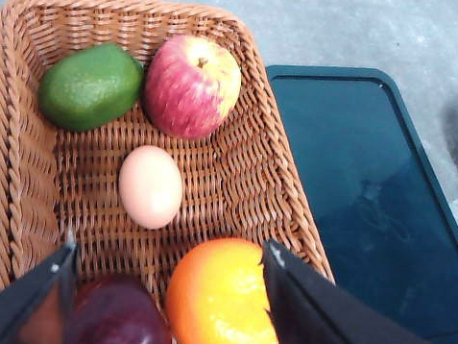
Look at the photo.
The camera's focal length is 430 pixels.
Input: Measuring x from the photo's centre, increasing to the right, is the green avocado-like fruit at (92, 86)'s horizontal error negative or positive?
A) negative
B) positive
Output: A
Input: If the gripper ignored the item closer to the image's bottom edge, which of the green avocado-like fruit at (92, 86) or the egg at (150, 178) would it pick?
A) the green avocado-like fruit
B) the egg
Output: A
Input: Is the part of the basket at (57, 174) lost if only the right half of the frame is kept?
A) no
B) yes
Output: B
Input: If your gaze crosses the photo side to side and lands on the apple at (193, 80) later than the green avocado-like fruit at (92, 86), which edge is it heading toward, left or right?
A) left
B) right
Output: B
